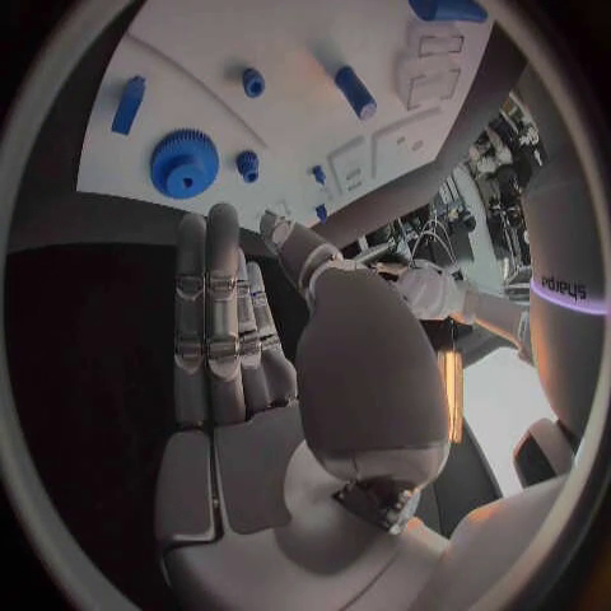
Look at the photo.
**What's the camera depth reading for the surface at (232, 196) in m?**
0.19 m

**distance from camera to the gear near (183, 163) in m?**
0.10 m

**Distance of the surface at (391, 182) from the lens in m?**
0.32 m

**Is the surface at (387, 253) nearer to the camera than the surface at (175, 140), or the other way round?**
the surface at (175, 140)

**Would you say the surface at (210, 168) is behind the surface at (382, 191), depth-wise, from the camera's view?**
no

